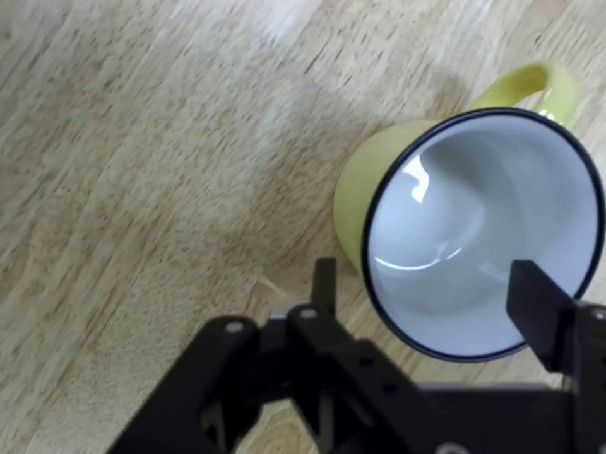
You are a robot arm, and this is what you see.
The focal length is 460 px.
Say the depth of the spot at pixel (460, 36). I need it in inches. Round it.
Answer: 9 inches
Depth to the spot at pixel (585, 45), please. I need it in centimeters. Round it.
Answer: 24 centimeters
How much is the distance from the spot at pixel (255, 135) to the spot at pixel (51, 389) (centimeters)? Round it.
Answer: 16 centimeters
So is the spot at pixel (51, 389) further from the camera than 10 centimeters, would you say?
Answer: yes
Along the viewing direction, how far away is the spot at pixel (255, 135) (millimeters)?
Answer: 229 millimeters
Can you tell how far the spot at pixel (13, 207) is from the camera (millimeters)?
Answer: 222 millimeters
